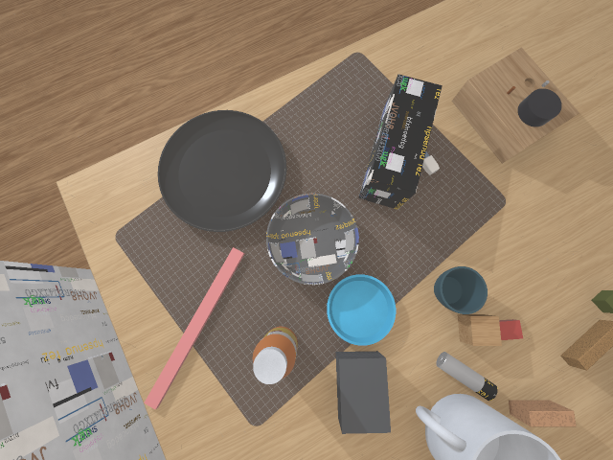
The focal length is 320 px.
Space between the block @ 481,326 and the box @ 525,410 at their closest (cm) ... 7.2 centimeters
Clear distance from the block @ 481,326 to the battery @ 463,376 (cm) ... 2.2 centimeters
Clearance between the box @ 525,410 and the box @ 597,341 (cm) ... 5.1 centimeters
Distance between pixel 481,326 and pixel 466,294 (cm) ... 4.4 centimeters
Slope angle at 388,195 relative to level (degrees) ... 90 degrees
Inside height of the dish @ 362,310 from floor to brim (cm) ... 1.1 centimeters
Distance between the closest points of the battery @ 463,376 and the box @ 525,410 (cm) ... 2.7 centimeters
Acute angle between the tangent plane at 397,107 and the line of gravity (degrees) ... 90 degrees
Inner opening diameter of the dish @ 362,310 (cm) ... 8.1 centimeters
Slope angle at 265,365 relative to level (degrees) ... 0 degrees
